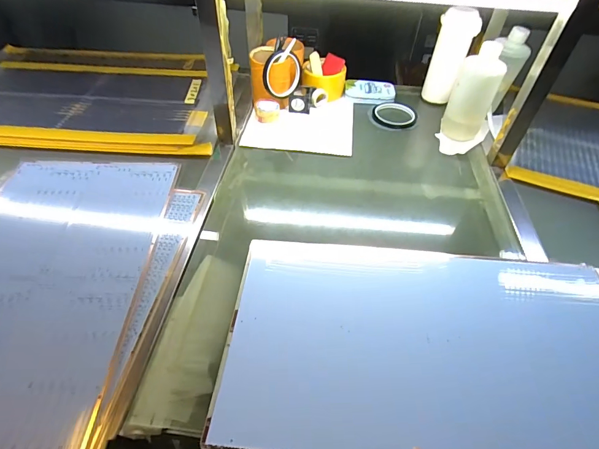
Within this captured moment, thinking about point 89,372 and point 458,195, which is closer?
point 89,372

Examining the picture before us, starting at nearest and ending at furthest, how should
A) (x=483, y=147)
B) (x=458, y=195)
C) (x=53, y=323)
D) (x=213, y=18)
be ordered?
(x=53, y=323)
(x=213, y=18)
(x=458, y=195)
(x=483, y=147)

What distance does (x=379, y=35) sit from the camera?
1961 mm

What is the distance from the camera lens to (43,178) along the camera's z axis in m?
0.58

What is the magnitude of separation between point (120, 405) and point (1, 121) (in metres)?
0.64

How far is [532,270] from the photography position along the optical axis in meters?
0.50

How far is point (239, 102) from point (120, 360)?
59.0cm

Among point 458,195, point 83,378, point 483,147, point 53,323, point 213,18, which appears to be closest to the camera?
point 83,378

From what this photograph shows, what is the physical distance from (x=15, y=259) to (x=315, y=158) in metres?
0.48

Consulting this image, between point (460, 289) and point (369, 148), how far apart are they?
12.69 inches

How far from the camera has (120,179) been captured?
1.923 feet

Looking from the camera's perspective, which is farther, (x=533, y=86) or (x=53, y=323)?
(x=533, y=86)

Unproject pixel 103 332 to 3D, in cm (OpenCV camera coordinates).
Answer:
(-22.4, 12.3, 40.4)

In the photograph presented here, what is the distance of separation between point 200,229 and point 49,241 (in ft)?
0.67

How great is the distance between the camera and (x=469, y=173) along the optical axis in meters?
0.64

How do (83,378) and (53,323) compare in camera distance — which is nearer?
(83,378)

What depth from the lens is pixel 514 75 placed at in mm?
727

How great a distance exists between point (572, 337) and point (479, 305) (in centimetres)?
10.7

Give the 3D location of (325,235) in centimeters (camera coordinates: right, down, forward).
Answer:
(3.9, 1.6, 52.9)

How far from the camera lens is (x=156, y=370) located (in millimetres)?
387

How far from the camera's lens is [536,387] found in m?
0.43

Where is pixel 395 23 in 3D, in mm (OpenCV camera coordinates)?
(508, -1066, 1865)

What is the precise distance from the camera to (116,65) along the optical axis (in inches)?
34.74
